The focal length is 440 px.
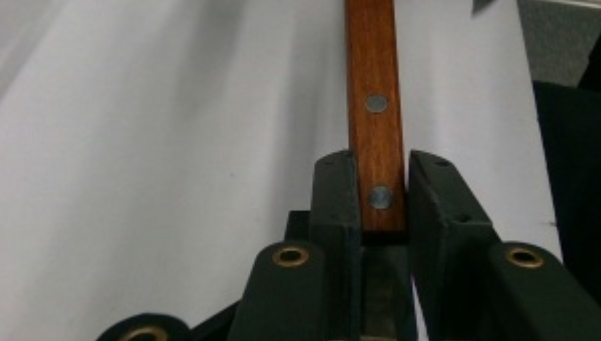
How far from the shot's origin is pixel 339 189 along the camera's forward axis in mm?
80

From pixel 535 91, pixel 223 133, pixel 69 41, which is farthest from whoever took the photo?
pixel 535 91

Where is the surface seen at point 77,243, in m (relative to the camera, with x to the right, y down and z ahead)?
(-0.079, 0.026, 0.161)

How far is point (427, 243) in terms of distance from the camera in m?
0.075

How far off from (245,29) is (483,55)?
11.7 cm

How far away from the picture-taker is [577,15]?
3.223 ft

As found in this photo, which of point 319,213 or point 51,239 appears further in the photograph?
point 51,239

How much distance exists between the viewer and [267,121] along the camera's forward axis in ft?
0.610

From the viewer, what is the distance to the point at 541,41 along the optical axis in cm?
94.4

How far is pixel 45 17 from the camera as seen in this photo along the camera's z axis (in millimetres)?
216

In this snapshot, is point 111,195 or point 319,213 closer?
point 319,213

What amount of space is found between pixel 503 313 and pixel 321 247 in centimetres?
2.9

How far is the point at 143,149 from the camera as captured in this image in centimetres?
18.0

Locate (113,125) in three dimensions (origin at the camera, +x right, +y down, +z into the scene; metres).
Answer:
(-0.077, -0.019, 0.186)

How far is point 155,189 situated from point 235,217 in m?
0.033

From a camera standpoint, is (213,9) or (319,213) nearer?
(319,213)

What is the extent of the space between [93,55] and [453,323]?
19.5cm

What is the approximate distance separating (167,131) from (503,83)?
0.153m

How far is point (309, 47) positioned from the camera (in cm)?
20.7

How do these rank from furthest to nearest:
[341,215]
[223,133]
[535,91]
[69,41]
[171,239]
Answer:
[535,91] → [69,41] → [223,133] → [171,239] → [341,215]

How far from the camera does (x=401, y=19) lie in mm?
216

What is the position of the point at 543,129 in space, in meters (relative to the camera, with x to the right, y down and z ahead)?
(0.158, -0.027, 0.267)
